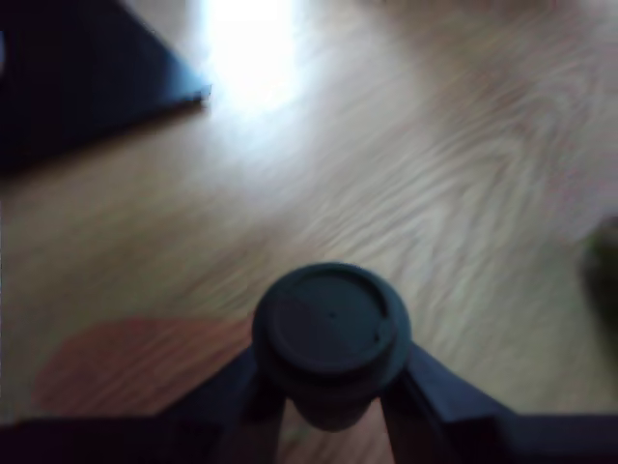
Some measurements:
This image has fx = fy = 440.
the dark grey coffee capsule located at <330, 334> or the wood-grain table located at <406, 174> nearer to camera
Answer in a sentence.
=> The nearer to the camera, of the dark grey coffee capsule located at <330, 334> and the wood-grain table located at <406, 174>, is the dark grey coffee capsule.
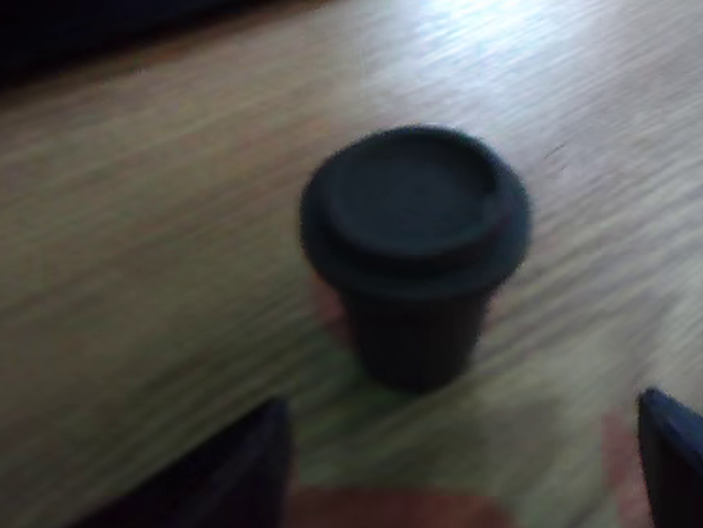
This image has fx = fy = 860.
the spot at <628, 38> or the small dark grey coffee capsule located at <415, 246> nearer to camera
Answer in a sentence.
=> The nearer to the camera, of the spot at <628, 38> and the small dark grey coffee capsule located at <415, 246>, is the small dark grey coffee capsule located at <415, 246>.
